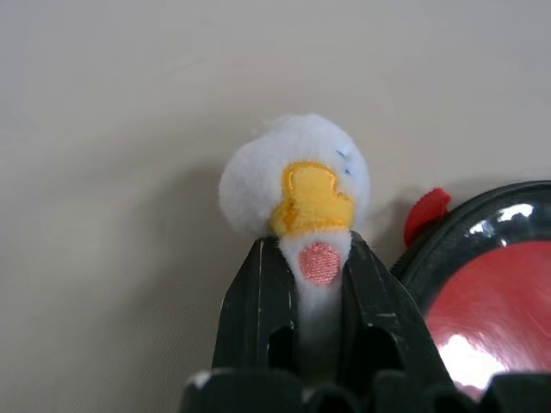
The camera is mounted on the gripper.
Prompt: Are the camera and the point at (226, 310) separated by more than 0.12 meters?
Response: nope

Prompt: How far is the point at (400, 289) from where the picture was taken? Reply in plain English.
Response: It's roughly 0.069 meters from the lens.

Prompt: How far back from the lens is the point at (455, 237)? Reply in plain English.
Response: The camera is 0.115 meters from the point at (455, 237).

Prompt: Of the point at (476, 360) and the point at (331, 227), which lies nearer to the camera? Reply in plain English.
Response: I'd say the point at (331, 227).

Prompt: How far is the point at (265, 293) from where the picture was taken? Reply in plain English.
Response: 0.066 meters.

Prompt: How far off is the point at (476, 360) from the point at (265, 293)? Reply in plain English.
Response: It's about 0.086 meters.

